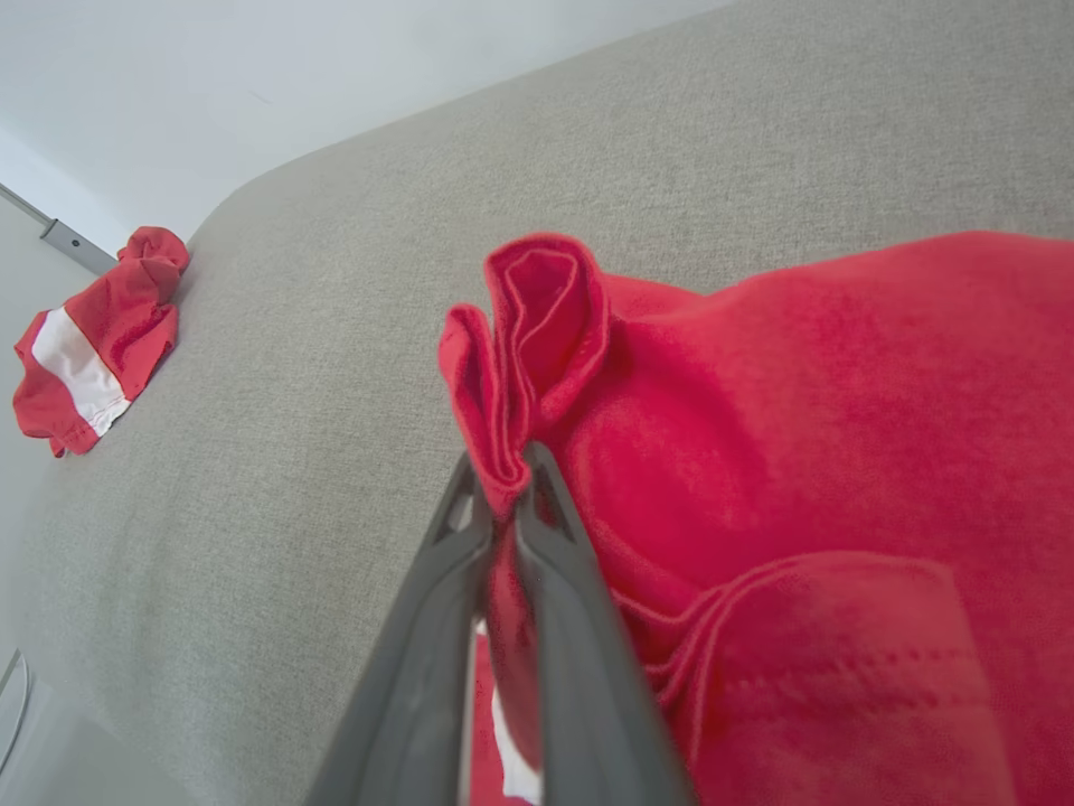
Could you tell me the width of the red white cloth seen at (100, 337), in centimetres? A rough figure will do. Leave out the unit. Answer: 9
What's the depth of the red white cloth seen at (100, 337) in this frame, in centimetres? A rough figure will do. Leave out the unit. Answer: 43
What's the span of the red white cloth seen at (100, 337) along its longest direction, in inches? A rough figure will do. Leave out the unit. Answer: 8
